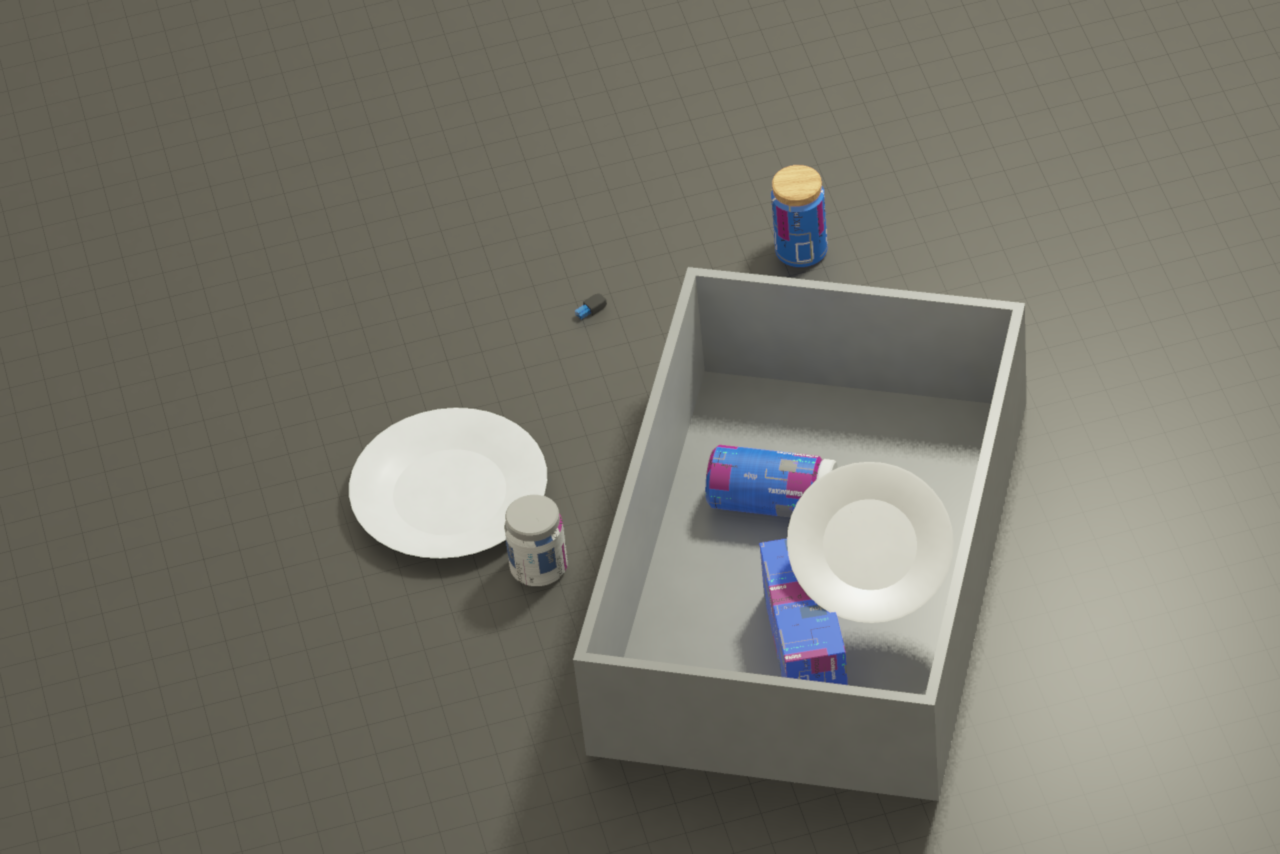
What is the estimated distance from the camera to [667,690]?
16.571 ft

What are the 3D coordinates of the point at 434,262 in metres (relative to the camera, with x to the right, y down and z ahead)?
(-0.254, -0.203, 5.705)

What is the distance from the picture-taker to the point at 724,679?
5014mm

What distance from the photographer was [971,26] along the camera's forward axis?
5915 millimetres

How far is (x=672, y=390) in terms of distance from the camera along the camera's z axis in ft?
17.594

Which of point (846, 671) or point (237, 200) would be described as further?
point (237, 200)

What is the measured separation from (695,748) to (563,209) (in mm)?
904

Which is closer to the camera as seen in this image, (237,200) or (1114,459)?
(1114,459)

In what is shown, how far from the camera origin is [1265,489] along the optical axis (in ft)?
17.580

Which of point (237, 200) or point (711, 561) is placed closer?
point (711, 561)

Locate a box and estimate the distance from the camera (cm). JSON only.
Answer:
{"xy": [800, 623], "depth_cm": 515.2}

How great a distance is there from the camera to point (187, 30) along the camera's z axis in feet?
19.755

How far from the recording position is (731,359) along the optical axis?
5.518 m

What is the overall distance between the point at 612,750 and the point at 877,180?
94.7 cm

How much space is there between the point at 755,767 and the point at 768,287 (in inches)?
24.15

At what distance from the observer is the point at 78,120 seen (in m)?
5.923

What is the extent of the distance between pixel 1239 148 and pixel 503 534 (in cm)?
107.9

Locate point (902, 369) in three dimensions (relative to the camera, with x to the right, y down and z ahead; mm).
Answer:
(311, -68, 5465)
